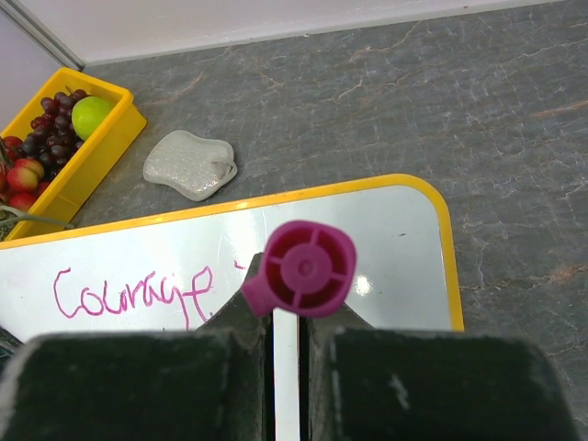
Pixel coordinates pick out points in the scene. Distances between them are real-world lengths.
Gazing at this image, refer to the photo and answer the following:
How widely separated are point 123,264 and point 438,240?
198mm

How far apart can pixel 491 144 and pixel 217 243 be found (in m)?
0.31

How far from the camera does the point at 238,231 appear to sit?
21.4cm

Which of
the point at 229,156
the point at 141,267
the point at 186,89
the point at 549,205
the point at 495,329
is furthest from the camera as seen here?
the point at 186,89

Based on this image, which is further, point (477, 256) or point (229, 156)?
point (229, 156)

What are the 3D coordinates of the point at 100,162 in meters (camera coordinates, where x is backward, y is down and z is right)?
(-0.549, -0.091, -0.295)

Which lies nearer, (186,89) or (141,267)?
(141,267)

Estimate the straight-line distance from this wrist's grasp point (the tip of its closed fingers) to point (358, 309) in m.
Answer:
0.07

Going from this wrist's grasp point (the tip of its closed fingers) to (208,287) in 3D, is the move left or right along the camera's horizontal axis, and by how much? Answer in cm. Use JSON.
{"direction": "left", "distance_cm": 5.1}

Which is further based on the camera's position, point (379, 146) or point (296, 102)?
point (296, 102)

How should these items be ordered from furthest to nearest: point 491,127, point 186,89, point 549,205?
point 186,89 > point 491,127 > point 549,205

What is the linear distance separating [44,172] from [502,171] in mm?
631

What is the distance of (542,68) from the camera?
0.39 meters

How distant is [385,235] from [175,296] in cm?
14.0

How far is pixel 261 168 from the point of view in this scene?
0.47 m

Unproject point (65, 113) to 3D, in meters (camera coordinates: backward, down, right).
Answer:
(-0.588, -0.178, -0.375)

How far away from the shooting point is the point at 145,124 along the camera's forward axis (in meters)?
0.59

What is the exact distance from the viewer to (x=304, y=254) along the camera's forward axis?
67 millimetres

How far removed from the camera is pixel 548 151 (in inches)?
13.65

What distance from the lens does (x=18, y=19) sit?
69.6 centimetres

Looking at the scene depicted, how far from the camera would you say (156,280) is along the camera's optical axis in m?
0.24

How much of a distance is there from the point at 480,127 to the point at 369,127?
0.12m

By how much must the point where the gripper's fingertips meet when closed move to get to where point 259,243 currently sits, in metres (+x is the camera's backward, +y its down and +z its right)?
(-0.062, -0.005, -0.017)

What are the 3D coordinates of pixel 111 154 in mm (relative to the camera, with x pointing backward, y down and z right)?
(-560, -104, -284)

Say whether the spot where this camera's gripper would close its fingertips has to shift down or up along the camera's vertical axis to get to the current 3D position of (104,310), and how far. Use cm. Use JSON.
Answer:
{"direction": "down", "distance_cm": 4.5}

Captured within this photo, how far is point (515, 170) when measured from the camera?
349mm

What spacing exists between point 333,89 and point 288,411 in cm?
39.6
